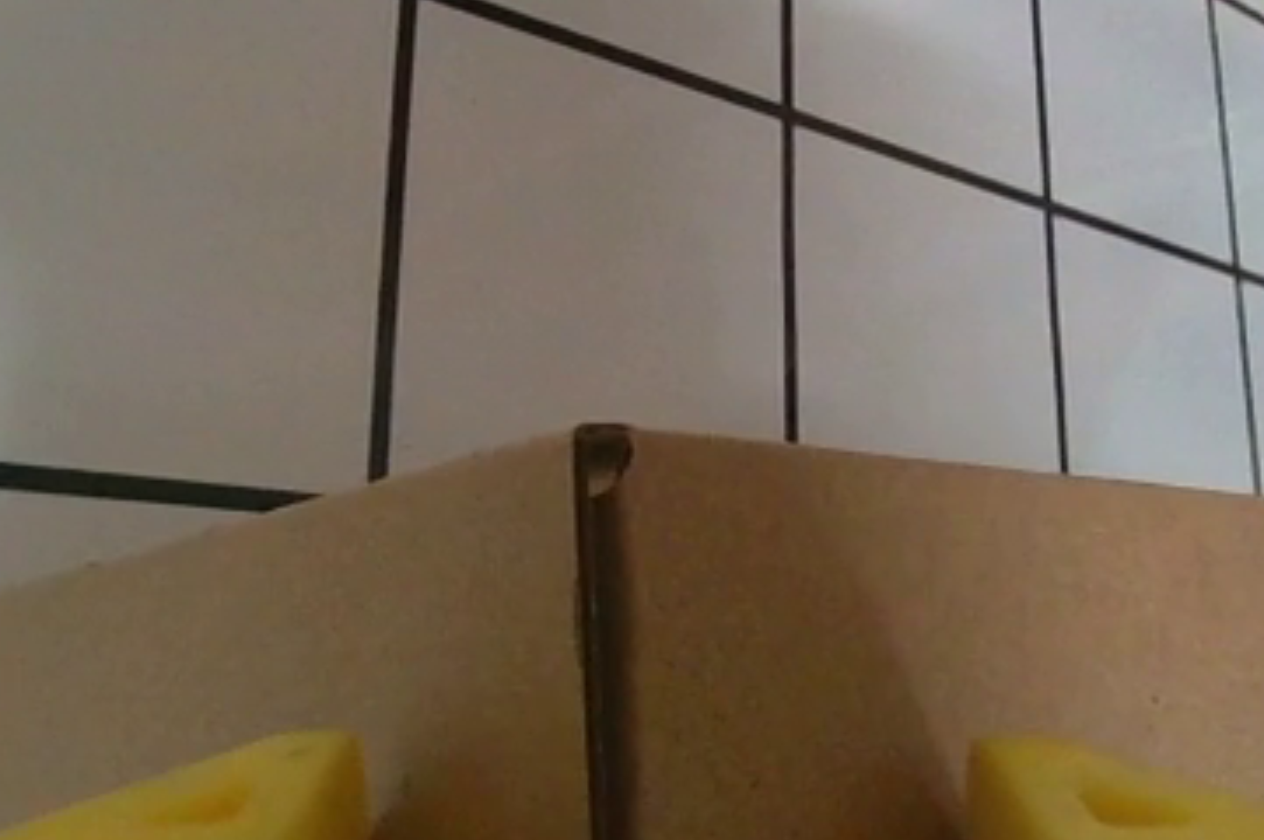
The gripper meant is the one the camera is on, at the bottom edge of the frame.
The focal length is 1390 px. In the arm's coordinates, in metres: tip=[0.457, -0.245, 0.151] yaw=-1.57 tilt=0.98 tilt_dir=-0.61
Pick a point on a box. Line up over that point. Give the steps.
Box: pixel (663, 684)
Where the gripper would land: (658, 802)
Offset right in the image ≈ -0.011 m
Offset up in the image ≈ 0.008 m
Image right, in the arm's axes = (cos(yaw), sin(yaw)) = (cos(-1.57), sin(-1.57)) = (0.001, -1.000)
Image up, in the arm's axes = (-sin(yaw), cos(yaw)) = (1.000, 0.001)
Move = offset right × image right + offset up × image up = -0.011 × (0.001, -1.000) + 0.008 × (1.000, 0.001) = (0.008, 0.011) m
New position = tip + move = (0.457, -0.245) + (0.008, 0.011) = (0.465, -0.234) m
Distance to move = √(0.008² + 0.011²) = 0.014 m
Already lined up (within 0.02 m)? 0.014 < 0.02, so yes
